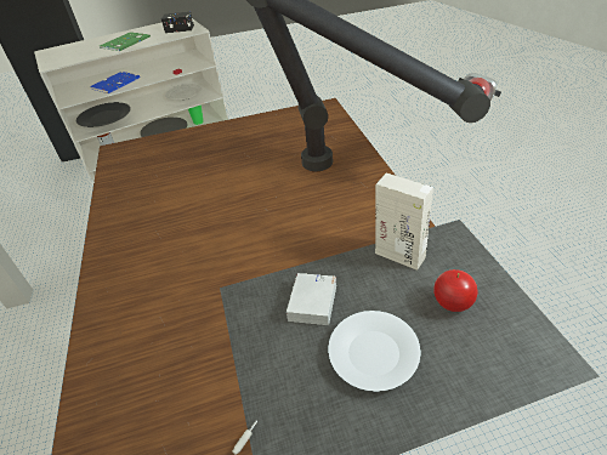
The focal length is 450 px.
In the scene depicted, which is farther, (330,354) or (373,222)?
(373,222)

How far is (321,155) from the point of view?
3.638 ft

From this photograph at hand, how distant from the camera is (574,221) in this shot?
7.069 ft

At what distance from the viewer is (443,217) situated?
226.6 cm

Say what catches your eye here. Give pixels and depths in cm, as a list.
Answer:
- plate [374, 351]: 72.8 cm
- box [402, 220]: 79.3 cm

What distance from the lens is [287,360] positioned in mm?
737

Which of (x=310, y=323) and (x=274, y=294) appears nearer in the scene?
(x=310, y=323)

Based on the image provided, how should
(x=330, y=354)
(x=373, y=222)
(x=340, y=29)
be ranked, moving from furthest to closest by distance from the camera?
(x=373, y=222), (x=340, y=29), (x=330, y=354)

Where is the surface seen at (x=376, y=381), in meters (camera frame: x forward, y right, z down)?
(0.682, 0.110, 0.229)

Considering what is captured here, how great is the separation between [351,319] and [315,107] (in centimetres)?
49.4

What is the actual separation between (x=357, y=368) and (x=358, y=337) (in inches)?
2.16

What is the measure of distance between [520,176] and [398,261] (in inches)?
75.57

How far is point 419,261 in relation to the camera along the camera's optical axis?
841 mm

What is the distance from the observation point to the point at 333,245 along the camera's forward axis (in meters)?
0.922

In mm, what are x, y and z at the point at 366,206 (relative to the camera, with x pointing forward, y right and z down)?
(1003, 140, -46)

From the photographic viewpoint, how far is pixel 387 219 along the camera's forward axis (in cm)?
81.3

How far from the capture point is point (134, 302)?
861 mm

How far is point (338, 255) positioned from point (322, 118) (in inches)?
13.15
